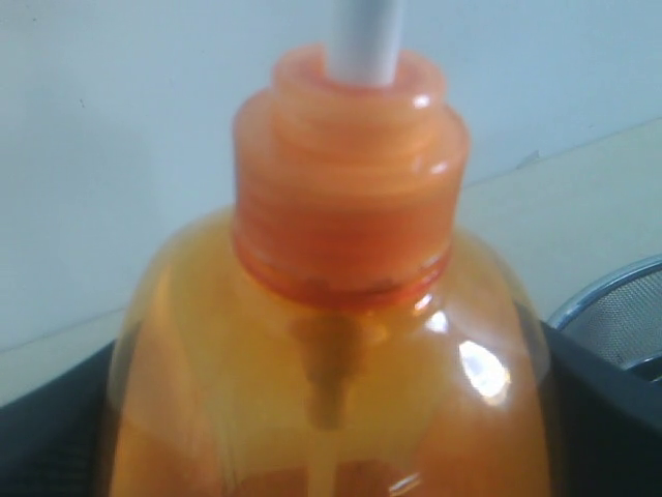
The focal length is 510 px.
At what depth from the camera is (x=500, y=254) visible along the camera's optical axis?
0.379 meters

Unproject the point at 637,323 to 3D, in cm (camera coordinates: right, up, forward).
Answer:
(13.6, -4.3, 22.6)

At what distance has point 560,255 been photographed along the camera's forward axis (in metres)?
0.365

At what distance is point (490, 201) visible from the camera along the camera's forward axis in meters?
0.434

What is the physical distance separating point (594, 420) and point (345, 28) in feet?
1.028

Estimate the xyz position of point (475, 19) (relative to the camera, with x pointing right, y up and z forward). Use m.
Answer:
(0.105, 0.148, 0.369)

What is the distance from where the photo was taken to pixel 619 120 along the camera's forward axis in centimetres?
45.0

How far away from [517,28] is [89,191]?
1.112 feet

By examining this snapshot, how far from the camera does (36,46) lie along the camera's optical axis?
0.317 metres

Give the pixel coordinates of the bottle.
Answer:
(331, 312)

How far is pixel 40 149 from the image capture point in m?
0.355

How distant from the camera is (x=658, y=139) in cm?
44.2

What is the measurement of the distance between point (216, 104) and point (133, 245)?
141mm

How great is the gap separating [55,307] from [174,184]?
0.512 feet

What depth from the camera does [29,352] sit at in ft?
1.419

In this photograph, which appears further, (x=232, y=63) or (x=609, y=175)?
(x=609, y=175)

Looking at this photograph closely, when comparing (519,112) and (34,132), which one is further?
(519,112)
